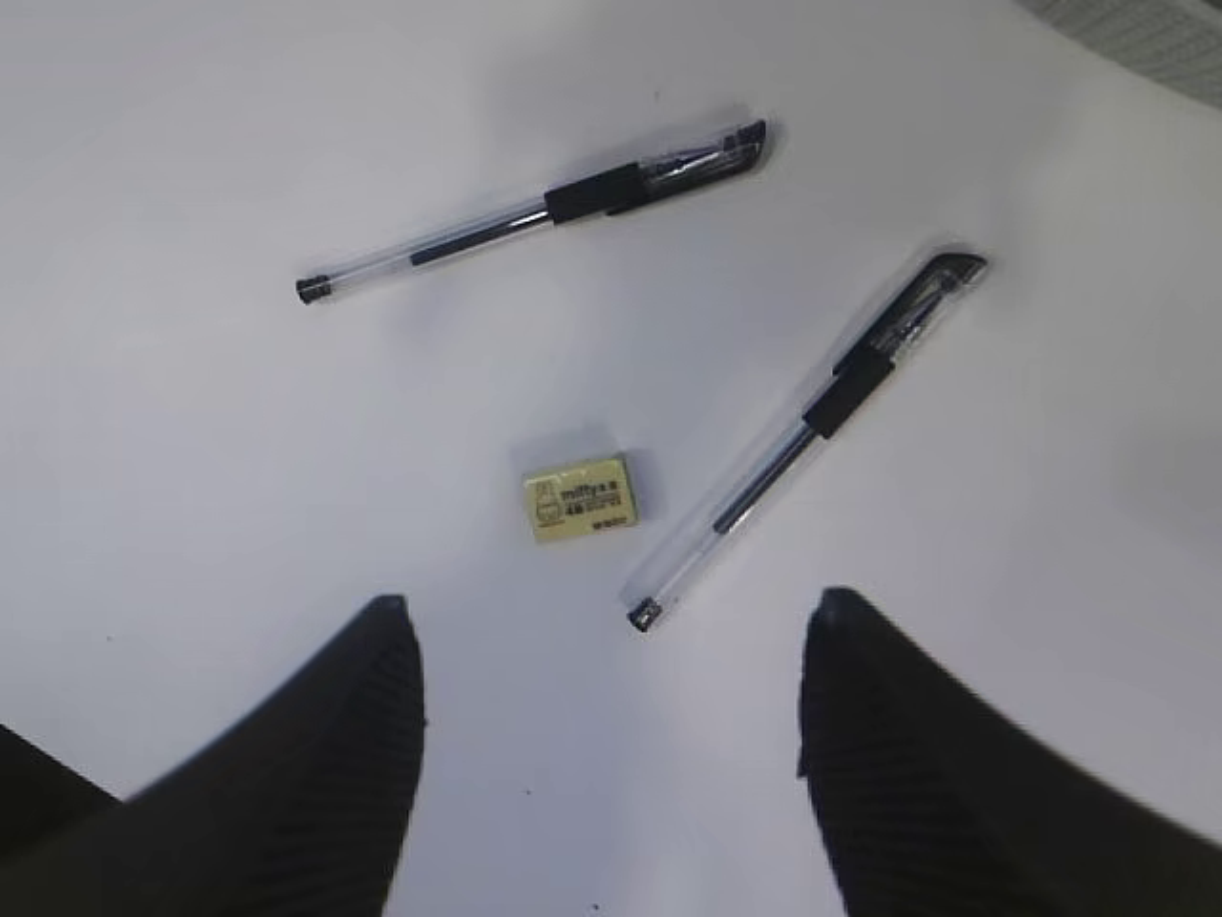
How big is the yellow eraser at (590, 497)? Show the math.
True size ≈ 3.3 cm
Edge pixels: (527, 510), (631, 489)
Size in the image = sqrt((631 - 527)^2 + (510 - 489)^2) = 106 px
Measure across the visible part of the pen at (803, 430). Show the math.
True size ≈ 15.1 cm
Edge pixels: (629, 619), (969, 252)
Size in the image = sqrt((969 - 629)^2 + (619 - 252)^2) = 500 px
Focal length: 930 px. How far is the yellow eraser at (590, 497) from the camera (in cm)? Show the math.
Depth = focal length * true size / size in the image = 930 * 3.3 / 106 = 29.0 cm
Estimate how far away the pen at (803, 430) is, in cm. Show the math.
Depth = focal length * true size / size in the image = 930 * 15.1 / 500 = 28.1 cm
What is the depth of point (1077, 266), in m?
0.276
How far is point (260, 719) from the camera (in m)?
0.087
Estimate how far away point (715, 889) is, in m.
0.307
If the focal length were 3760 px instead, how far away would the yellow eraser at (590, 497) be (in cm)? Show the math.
Depth = focal length * true size / size in the image = 3760 * 3.3 / 106 = 117.1 cm
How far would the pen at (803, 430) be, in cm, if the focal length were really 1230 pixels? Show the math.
Depth = focal length * true size / size in the image = 1230 * 15.1 / 500 = 37.1 cm
